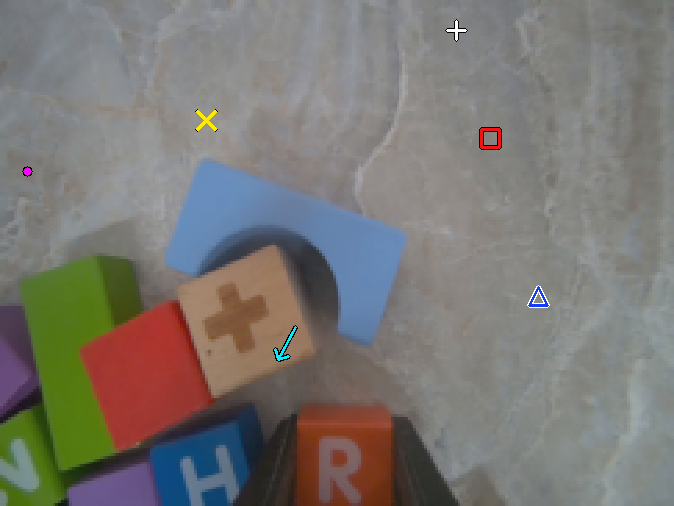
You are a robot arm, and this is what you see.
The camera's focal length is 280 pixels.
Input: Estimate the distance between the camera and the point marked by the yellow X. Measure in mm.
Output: 118 mm
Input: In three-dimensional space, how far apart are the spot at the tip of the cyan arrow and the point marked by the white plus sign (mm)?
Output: 130 mm
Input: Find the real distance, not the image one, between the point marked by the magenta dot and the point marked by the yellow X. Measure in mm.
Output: 77 mm
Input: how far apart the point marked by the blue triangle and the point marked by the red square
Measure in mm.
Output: 57 mm
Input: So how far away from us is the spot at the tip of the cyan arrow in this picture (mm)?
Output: 74 mm
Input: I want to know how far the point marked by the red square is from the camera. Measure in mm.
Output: 108 mm
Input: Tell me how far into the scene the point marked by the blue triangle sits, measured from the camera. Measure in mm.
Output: 100 mm
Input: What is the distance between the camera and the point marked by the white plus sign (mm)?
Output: 114 mm
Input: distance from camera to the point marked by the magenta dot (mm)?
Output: 122 mm
